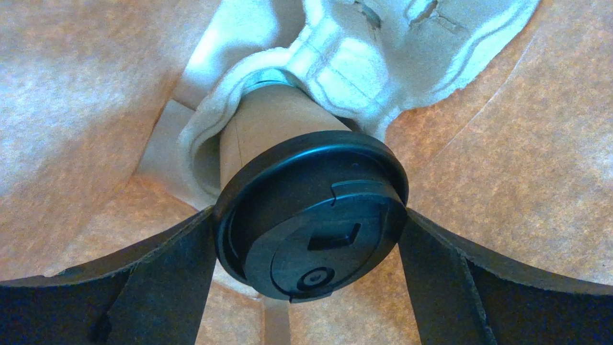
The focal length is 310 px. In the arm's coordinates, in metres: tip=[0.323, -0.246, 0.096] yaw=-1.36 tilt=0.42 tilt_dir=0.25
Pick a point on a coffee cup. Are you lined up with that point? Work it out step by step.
Coffee cup: at (280, 126)
Spot straight below the gripper: (309, 214)
Error right in the image ≈ -0.014 m
Error up in the image ≈ 0.041 m
Image right, in the arm's axes = (cos(yaw), sin(yaw)) = (cos(-1.36), sin(-1.36)) = (0.209, -0.978)
Image up, in the arm's axes = (-sin(yaw), cos(yaw)) = (0.978, 0.209)
Move = error right × image right + error up × image up = -0.014 × (0.209, -0.978) + 0.041 × (0.978, 0.209) = (0.037, 0.022) m
Target = tip + move = (0.323, -0.246) + (0.037, 0.022) = (0.360, -0.224) m
Distance to move = √(0.037² + 0.022²) = 0.043 m
Lined up (within 0.02 m)? 0.043 ≥ 0.02, so no
